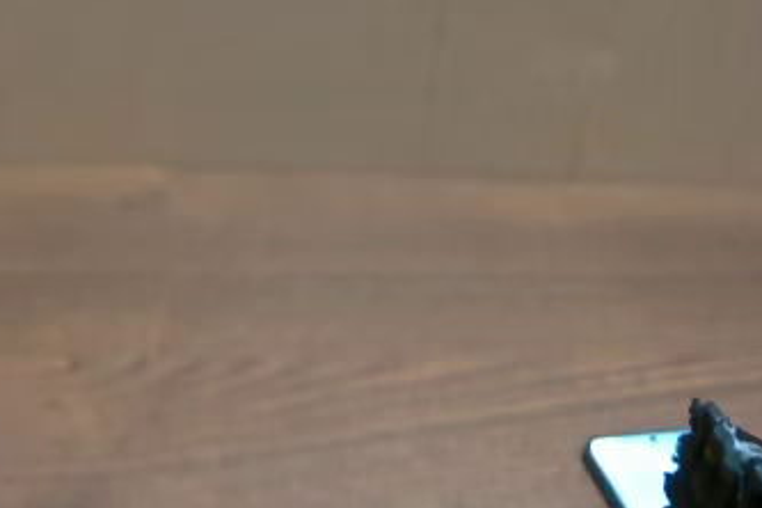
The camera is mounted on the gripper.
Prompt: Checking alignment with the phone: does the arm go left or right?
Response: Right

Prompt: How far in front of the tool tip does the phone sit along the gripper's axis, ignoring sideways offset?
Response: 0.198 meters

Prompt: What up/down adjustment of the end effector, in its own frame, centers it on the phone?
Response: Down: 0.208 meters

